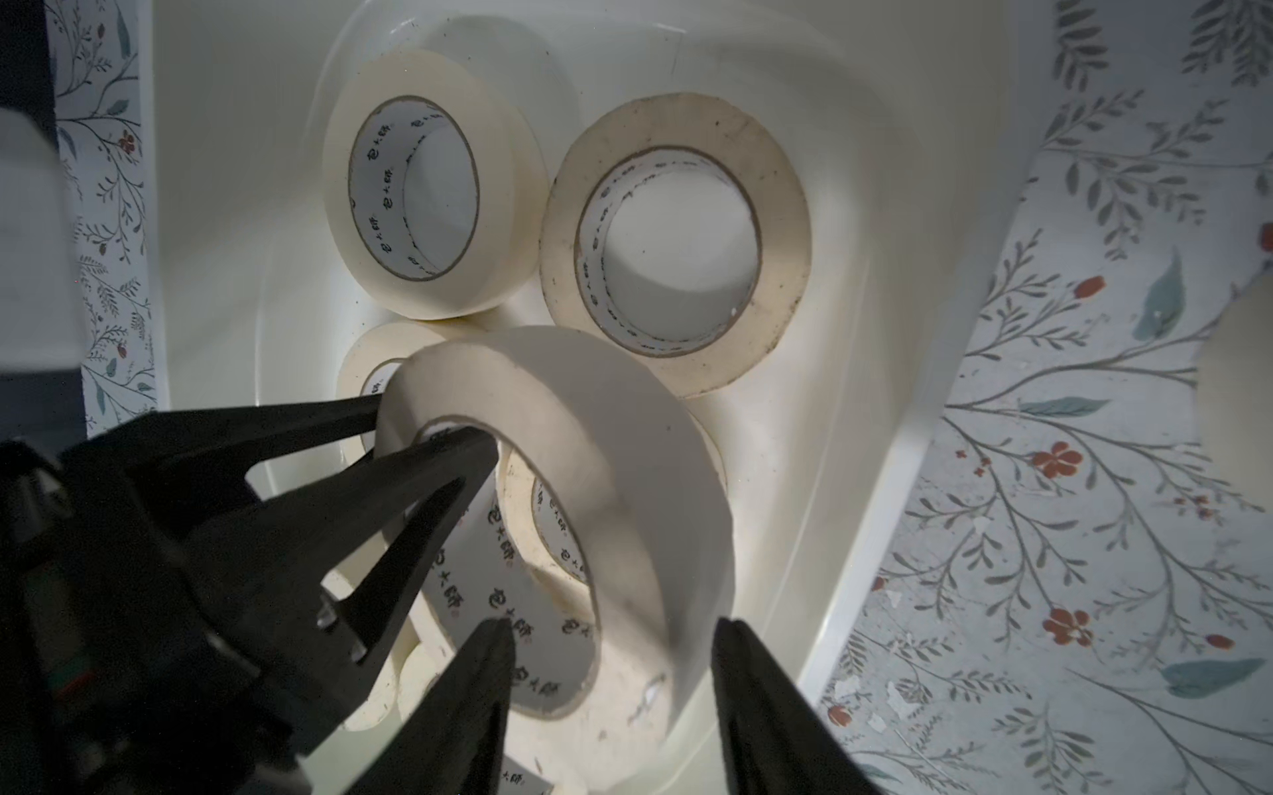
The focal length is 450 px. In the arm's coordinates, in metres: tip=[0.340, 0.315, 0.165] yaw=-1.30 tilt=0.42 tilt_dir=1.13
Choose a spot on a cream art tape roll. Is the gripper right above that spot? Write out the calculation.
Cream art tape roll: pixel (435, 180)
Where the gripper would land: (629, 630)
Gap right in the picture ≈ -0.160 m
Gap up in the picture ≈ 0.127 m
Picture right, in the arm's axes = (cos(yaw), sin(yaw)) = (cos(-1.30), sin(-1.30)) = (0.267, -0.964)
Picture up, in the arm's axes = (-sin(yaw), cos(yaw)) = (0.964, 0.267)
Move = gap right * picture right + gap up * picture up = -0.160 * (0.267, -0.964) + 0.127 * (0.964, 0.267) = (0.080, 0.188) m
Target = tip + move = (0.340, 0.315) + (0.080, 0.188) = (0.420, 0.503) m
Distance to move = sqrt(0.080^2 + 0.188^2) = 0.204 m
Lined up (within 0.02 m)? 0.204 >= 0.02, so no
